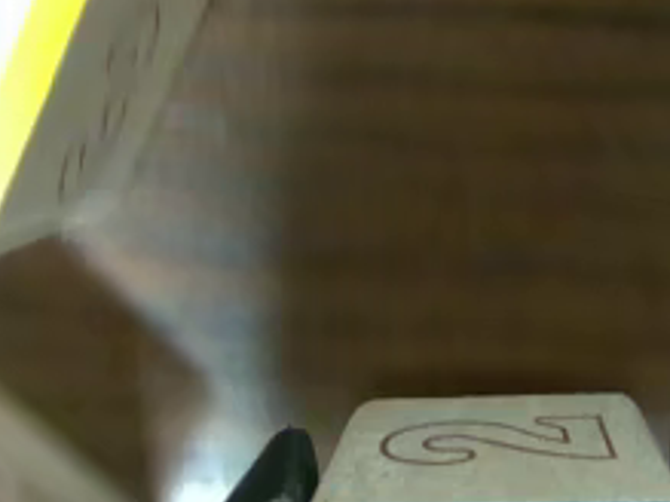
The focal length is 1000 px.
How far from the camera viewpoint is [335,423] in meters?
0.113

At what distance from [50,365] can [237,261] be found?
0.024m

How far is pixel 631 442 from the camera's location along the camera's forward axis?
86 mm

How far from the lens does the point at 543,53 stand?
0.336 ft

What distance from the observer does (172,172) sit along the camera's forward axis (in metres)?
0.111

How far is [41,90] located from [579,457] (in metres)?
0.052

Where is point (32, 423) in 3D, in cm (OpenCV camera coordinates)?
(-3.2, 1.8, 11.6)

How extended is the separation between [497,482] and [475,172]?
0.128 feet

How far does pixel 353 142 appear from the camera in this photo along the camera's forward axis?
0.107 metres

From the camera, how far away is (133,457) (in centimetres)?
11.7

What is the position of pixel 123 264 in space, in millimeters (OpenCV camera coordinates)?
(-23, 1, 113)

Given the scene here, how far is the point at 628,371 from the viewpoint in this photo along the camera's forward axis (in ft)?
0.351

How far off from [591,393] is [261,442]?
0.121ft

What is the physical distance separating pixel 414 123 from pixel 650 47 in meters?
0.026

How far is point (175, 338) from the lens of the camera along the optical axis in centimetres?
11.4

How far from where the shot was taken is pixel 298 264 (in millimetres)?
111

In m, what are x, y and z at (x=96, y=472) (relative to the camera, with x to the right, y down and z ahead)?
(-0.026, 0.024, 0.118)
